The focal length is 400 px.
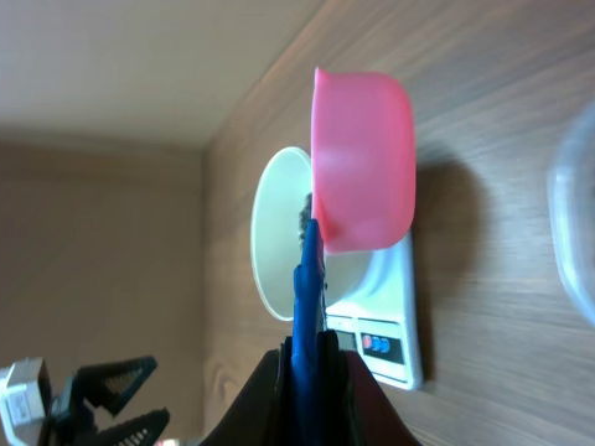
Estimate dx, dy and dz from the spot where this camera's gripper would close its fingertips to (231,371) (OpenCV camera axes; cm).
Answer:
(-14.7, 28.7, 78.3)

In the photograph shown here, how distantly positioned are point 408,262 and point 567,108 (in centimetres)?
17.3

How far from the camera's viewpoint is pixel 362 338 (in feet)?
1.349

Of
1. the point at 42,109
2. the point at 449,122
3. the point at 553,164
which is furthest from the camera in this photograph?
the point at 42,109

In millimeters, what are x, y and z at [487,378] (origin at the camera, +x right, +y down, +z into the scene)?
(145, 118, 298)

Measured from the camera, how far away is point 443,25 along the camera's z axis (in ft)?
1.137

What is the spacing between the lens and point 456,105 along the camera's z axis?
332 mm

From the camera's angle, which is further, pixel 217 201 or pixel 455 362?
pixel 217 201

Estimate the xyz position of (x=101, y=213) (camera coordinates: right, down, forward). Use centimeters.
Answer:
(-49.0, -2.3, 102.4)

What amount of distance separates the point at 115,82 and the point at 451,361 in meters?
0.739

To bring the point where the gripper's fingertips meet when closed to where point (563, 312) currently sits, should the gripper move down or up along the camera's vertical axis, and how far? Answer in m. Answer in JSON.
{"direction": "down", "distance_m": 0.023}

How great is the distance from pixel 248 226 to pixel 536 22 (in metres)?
0.602

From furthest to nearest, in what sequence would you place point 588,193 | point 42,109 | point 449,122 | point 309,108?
point 42,109 → point 309,108 → point 449,122 → point 588,193

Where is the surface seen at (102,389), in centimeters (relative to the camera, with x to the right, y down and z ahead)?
(-20.6, 17.7, 43.2)

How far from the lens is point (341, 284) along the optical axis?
35.0 cm

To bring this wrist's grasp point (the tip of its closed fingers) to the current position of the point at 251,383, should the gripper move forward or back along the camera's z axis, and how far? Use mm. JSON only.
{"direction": "back", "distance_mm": 20}

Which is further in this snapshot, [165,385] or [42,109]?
[165,385]

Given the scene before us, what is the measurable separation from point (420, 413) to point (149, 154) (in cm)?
95.3

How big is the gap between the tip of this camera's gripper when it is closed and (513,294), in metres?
0.240

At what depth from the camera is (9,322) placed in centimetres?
92.5

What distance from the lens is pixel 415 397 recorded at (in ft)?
1.206

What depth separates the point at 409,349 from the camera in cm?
35.0

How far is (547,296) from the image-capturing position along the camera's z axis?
0.847 feet

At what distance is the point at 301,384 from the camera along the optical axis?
7.6 cm

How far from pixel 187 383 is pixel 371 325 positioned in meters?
0.843

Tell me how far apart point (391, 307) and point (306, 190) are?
0.546 ft

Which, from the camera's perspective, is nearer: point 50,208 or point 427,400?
point 427,400
